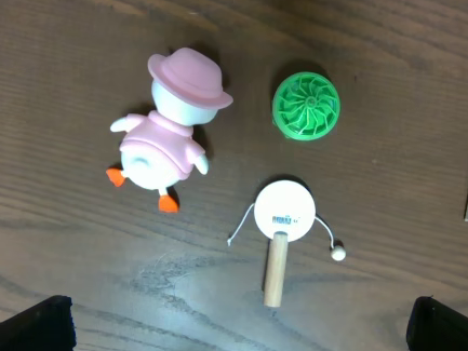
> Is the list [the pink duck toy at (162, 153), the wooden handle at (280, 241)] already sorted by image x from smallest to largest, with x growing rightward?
Yes.
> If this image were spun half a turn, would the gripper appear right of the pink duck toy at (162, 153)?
No.
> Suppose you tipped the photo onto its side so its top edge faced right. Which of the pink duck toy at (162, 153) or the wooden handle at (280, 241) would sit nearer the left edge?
The wooden handle.
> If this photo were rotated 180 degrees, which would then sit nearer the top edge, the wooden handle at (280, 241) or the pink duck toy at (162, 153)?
The wooden handle.
